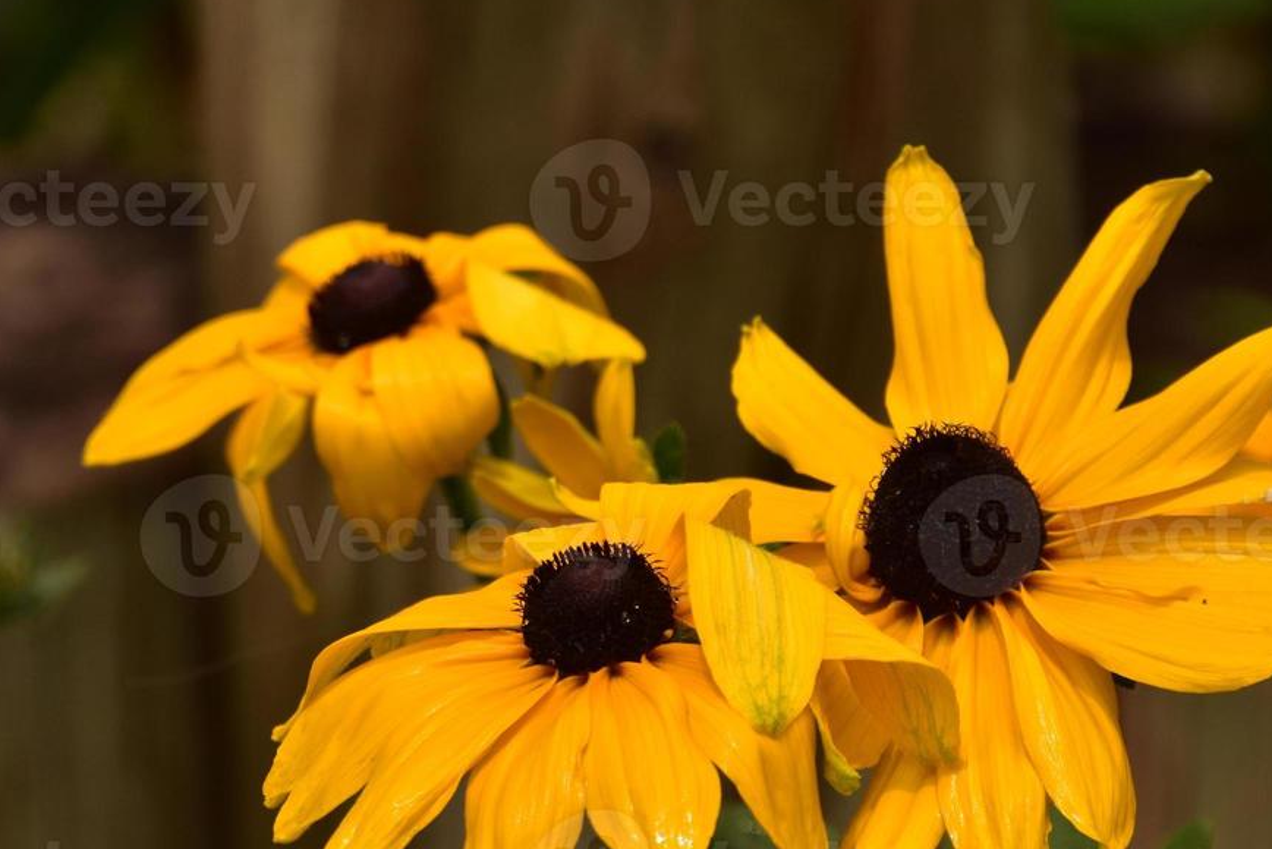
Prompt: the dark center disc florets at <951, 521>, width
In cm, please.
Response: about 1.8 centimeters

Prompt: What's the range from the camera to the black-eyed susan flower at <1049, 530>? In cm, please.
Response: about 31.3 centimeters

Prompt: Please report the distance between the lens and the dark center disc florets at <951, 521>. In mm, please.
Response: about 306 millimeters

